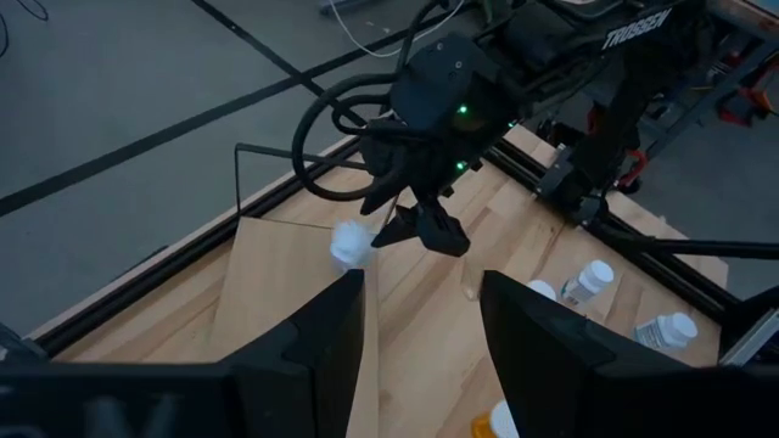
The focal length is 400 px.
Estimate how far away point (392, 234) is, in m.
0.421
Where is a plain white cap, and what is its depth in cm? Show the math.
Position in the image: (677, 324)
Endpoints: (675, 313), (681, 347)
Apparent size = √((681 − 675)² + (347 − 313)²) = 35 px
Actual size ≈ 5.2 cm
Distance from the camera = focal length × actual size / apparent size = 400 × 5.2 / 35 = 59.4 cm
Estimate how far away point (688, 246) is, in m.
0.705
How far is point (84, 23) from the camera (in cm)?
202.0
